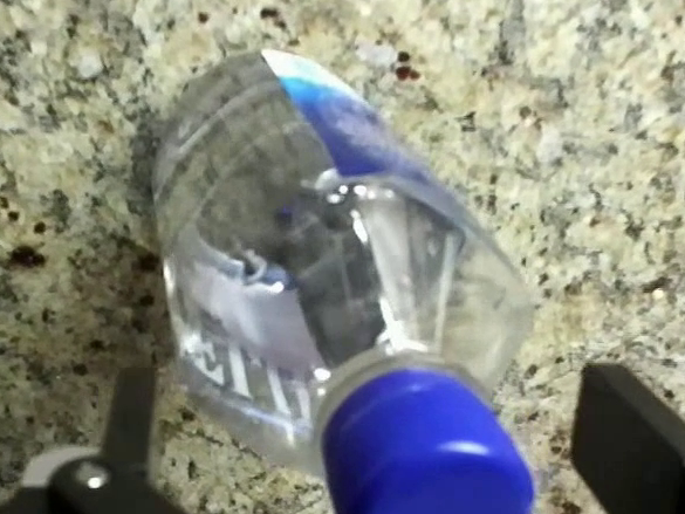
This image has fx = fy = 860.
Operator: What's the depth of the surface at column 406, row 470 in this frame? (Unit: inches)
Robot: 4.5 in from the camera.
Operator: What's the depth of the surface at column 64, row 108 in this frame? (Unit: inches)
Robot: 10.4 in from the camera.
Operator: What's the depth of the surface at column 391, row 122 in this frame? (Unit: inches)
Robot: 11.6 in from the camera.
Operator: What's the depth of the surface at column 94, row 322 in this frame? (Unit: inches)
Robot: 11.7 in from the camera.
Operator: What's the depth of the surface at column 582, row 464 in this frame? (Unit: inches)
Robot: 6.6 in from the camera.
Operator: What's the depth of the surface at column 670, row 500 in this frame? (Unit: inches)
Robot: 5.4 in from the camera.
